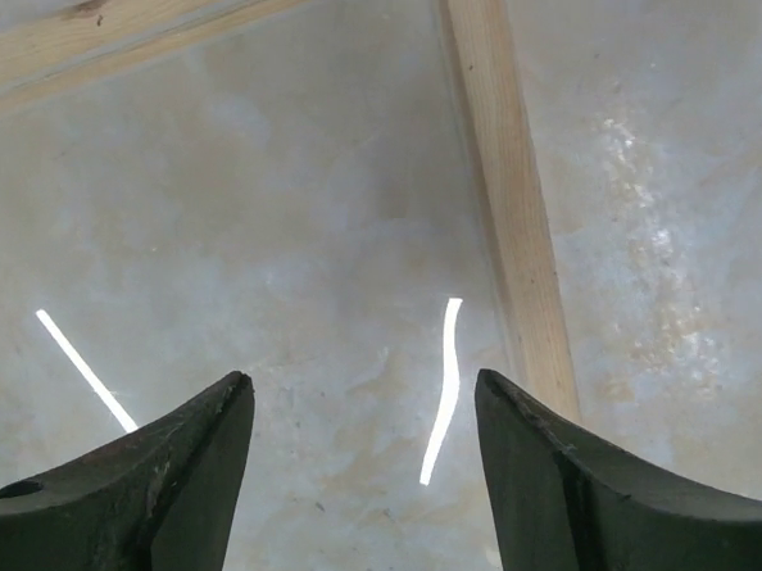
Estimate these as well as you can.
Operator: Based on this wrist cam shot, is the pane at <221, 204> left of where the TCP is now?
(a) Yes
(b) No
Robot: a
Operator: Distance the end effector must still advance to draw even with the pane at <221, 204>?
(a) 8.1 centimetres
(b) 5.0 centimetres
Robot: a
